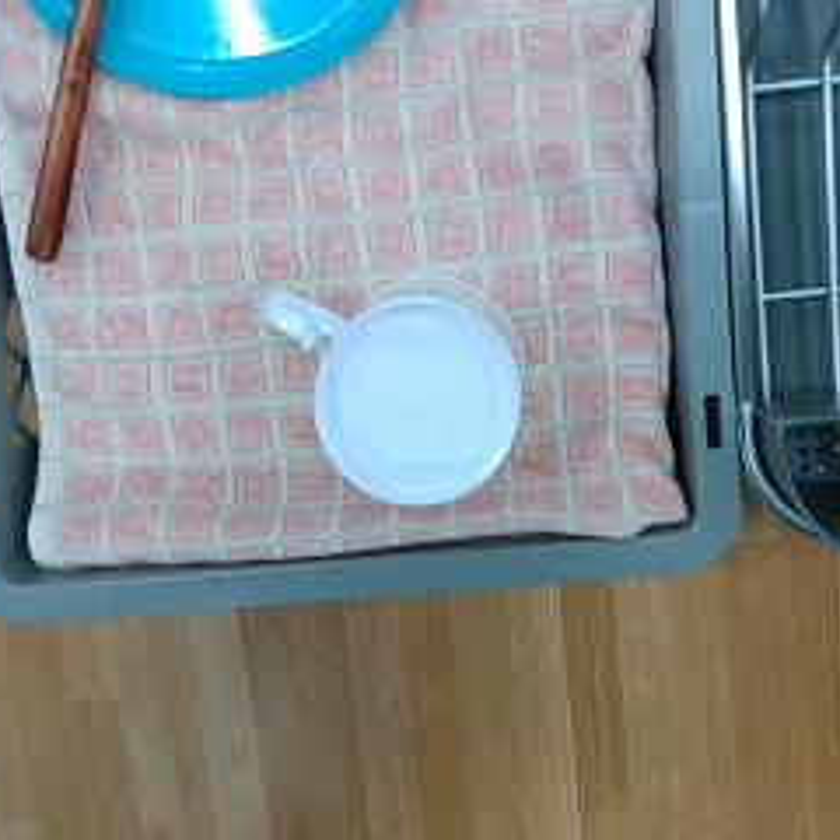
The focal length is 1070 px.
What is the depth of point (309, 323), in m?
0.37
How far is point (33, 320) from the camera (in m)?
0.42
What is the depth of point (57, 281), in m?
0.42
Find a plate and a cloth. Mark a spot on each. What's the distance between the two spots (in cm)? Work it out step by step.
Plate: at (194, 47), depth ≈ 39.5 cm
Cloth: at (477, 148), depth ≈ 40.3 cm
Gap across the image ≈ 11.0 cm
Depth gap = 40.3 − 39.5 = 0.8 cm
Distance = √(gap across the image² + depth gap²) = √(11.0² + 0.8²) = 11.0 cm
